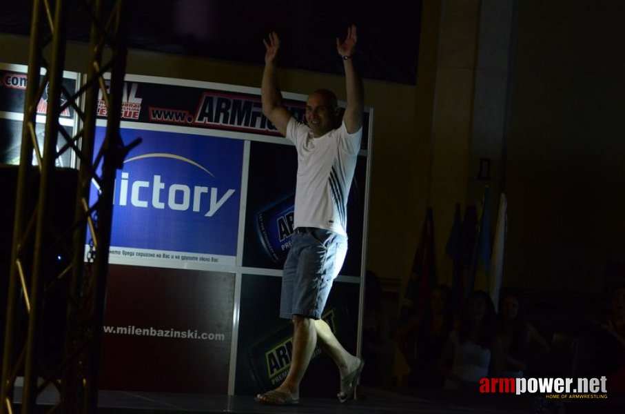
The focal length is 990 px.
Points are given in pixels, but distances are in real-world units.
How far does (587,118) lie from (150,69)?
6.12m

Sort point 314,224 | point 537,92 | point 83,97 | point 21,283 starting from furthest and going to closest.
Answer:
point 537,92, point 83,97, point 314,224, point 21,283

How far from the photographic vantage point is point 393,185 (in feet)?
46.1

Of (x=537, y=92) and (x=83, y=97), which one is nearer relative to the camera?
(x=83, y=97)

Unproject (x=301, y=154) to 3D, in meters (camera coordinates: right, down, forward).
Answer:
(-0.07, -0.33, 6.36)

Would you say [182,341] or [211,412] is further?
[182,341]

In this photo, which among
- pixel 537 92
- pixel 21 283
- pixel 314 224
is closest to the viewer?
pixel 21 283

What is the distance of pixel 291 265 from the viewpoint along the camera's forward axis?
626cm

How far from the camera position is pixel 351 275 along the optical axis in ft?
24.0

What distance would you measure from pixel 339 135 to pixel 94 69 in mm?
1622

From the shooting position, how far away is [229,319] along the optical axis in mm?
7113

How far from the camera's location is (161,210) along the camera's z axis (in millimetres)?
7113

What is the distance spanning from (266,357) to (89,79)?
8.78 ft

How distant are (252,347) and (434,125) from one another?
6.65m

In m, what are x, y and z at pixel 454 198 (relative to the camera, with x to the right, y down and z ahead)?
(1.85, -0.11, 12.92)

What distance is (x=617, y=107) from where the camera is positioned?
14.1 meters

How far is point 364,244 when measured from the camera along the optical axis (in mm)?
7355

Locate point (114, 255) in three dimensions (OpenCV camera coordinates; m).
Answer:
(-1.40, 0.34, 7.04)

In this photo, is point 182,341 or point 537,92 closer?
point 182,341

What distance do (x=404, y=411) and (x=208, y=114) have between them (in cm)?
254

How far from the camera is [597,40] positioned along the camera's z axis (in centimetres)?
1409

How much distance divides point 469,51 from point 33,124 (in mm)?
8748

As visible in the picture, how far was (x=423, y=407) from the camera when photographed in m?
6.72
